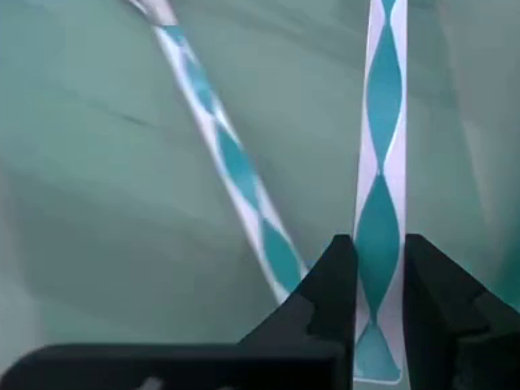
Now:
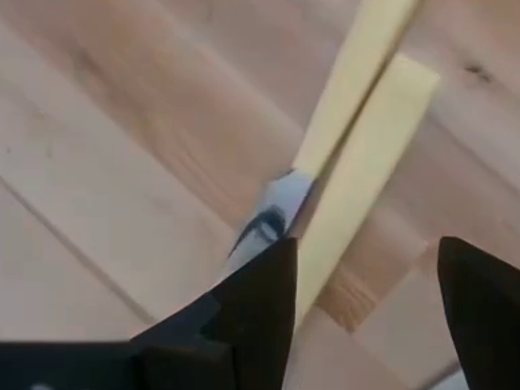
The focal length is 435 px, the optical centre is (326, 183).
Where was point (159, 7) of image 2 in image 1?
out of view
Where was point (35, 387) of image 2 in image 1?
on the gripper
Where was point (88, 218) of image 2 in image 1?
out of view
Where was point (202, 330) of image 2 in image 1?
on the gripper
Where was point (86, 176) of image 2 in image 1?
out of view
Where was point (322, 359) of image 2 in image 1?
out of view
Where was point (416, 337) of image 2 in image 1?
out of view
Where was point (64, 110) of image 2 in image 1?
out of view
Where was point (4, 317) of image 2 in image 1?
out of view
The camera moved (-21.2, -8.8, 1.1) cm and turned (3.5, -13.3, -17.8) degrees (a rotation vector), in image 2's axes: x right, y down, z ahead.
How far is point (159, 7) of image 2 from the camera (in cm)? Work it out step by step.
Match in image 1: out of view, so can't triangulate
Estimated depth: about 15.7 cm
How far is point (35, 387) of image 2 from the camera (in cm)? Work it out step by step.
Match in image 1: it moves with the camera, so can't triangulate
Estimated depth: about 3.5 cm
